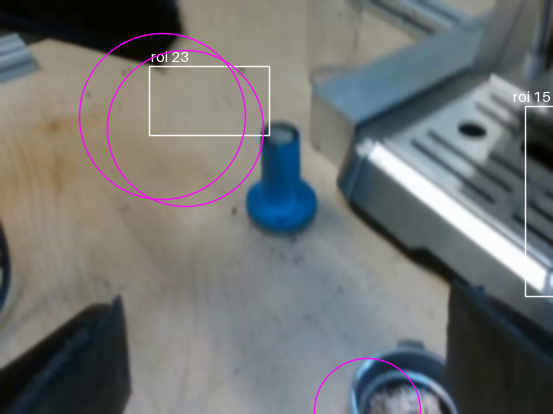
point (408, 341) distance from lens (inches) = 12.4
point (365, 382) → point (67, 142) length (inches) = 12.3
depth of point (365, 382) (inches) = 10.4
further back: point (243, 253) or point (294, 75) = point (294, 75)
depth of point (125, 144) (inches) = 17.2
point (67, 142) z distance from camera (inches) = 17.2
